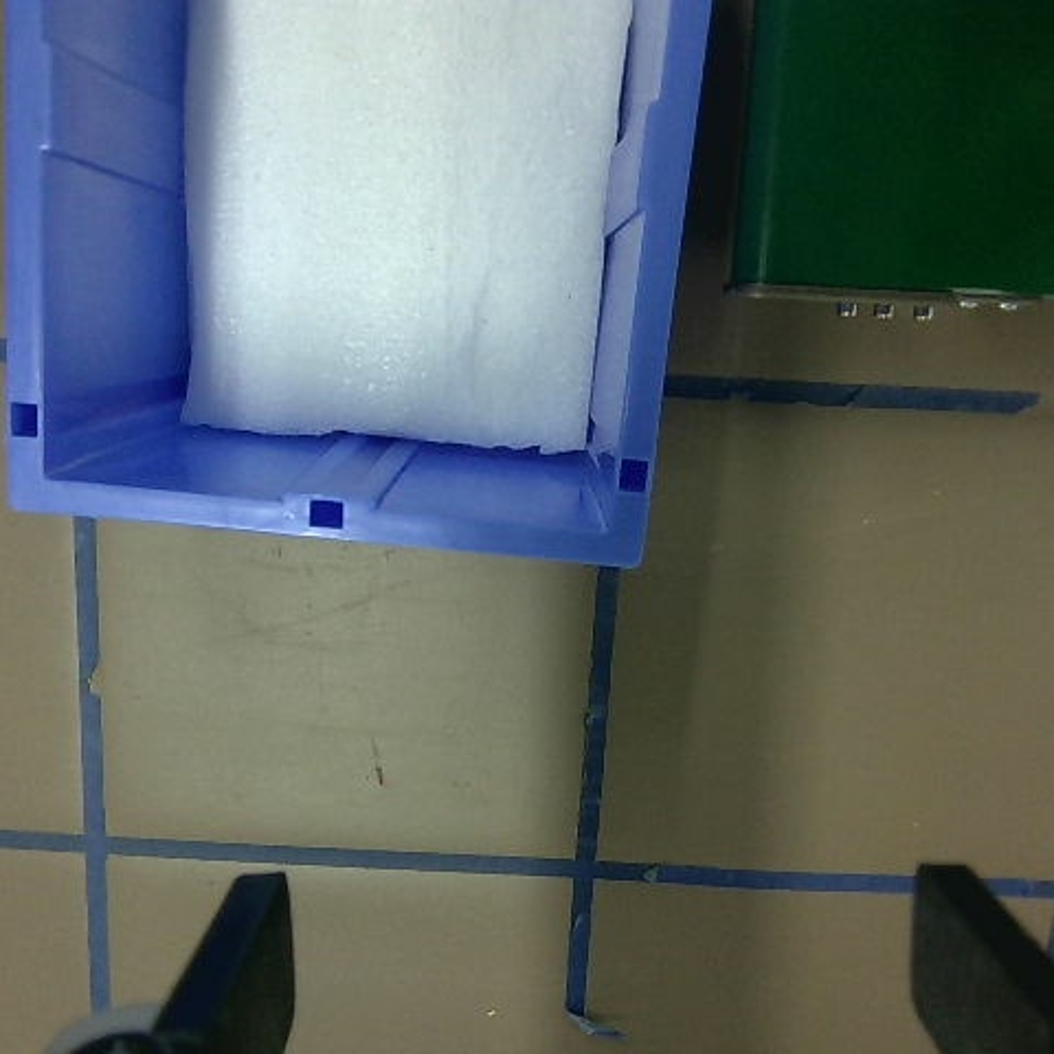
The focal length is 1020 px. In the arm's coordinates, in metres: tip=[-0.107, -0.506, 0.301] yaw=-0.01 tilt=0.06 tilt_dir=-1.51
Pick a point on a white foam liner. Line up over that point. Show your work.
White foam liner: pixel (402, 220)
Spot straight below the gripper: (543, 540)
Gap right in the picture ≈ -0.054 m
Gap up in the picture ≈ 0.136 m
Picture right, in the arm's axes = (cos(yaw), sin(yaw)) = (cos(-0.01), sin(-0.01)) = (1.000, -0.010)
Picture up, in the arm's axes = (-sin(yaw), cos(yaw)) = (0.010, 1.000)
Move = gap right * picture right + gap up * picture up = -0.054 * (1.000, -0.010) + 0.136 * (0.010, 1.000) = (-0.053, 0.137) m
New position = tip + move = (-0.107, -0.506) + (-0.053, 0.137) = (-0.160, -0.369) m
Length of the move = sqrt((-0.053)^2 + 0.137^2) = 0.147 m
Already lined up (within 0.02 m)? 0.147 >= 0.02, so no
